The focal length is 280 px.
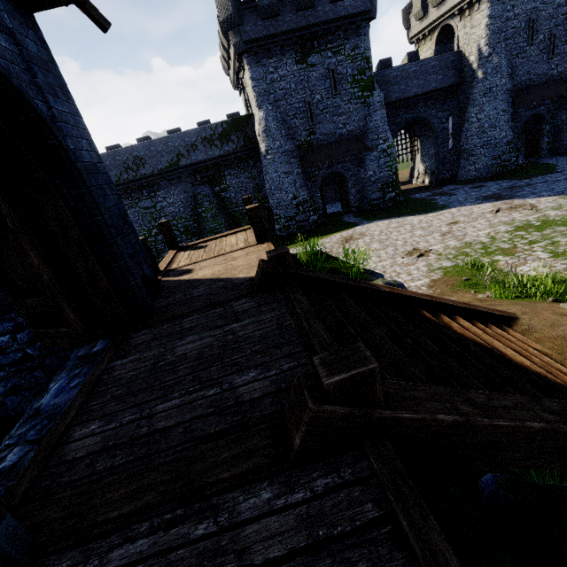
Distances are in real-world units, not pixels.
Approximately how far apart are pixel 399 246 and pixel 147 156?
862 inches

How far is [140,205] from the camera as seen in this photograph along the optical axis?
26031mm

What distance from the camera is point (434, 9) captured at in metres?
26.7

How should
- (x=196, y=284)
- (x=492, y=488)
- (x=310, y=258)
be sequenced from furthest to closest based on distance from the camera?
1. (x=310, y=258)
2. (x=196, y=284)
3. (x=492, y=488)

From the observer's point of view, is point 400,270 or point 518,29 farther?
point 518,29

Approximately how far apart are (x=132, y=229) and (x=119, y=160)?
23427 millimetres

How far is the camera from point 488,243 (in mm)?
13250

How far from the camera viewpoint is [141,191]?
1010 inches

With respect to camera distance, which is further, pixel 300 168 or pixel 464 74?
pixel 464 74

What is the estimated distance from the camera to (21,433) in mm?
3021

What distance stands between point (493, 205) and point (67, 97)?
837 inches

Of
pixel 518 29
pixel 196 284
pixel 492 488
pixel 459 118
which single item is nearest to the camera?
pixel 492 488

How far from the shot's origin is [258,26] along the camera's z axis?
19984 mm

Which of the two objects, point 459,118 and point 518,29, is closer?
point 518,29

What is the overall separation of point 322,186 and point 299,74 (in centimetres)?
863

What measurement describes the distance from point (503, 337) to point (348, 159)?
2303 centimetres

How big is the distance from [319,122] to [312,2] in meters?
7.36

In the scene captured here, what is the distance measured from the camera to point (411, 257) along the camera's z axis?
13.9m

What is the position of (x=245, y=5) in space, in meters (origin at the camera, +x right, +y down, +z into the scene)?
(-2.58, -19.04, 19.44)

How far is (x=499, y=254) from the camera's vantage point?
12008 millimetres

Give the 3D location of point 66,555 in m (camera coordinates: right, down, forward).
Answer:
(-1.37, 1.72, 1.79)

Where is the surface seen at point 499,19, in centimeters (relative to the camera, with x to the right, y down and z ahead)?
(1743, -2130, 2291)

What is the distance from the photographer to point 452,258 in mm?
12789
